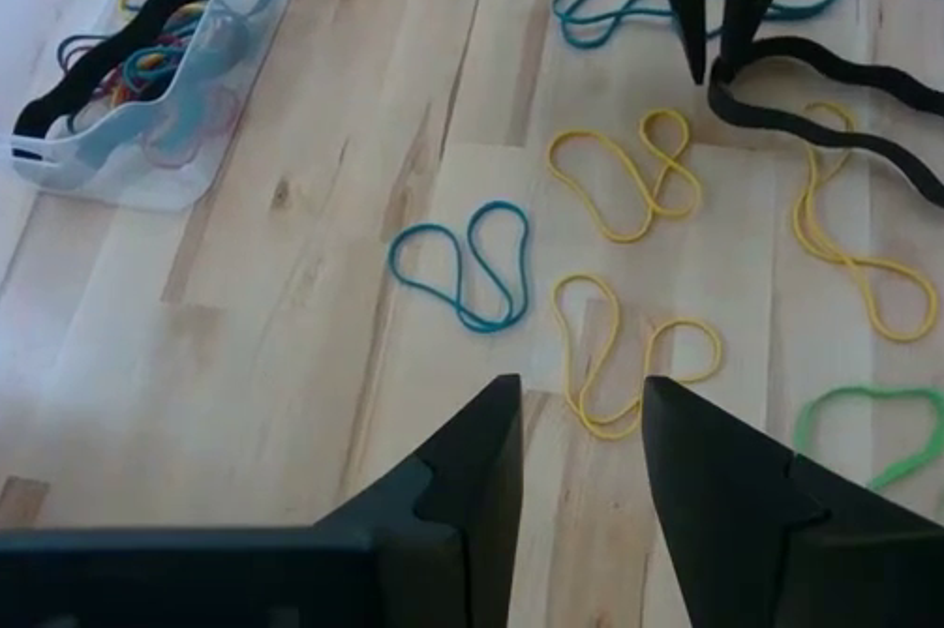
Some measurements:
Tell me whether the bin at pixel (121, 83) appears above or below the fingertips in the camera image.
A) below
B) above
B) above
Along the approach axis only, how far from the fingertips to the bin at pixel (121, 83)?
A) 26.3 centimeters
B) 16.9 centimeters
A) 26.3 centimeters
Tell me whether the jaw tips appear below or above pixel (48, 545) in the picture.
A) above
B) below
A) above
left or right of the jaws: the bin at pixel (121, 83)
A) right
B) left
B) left
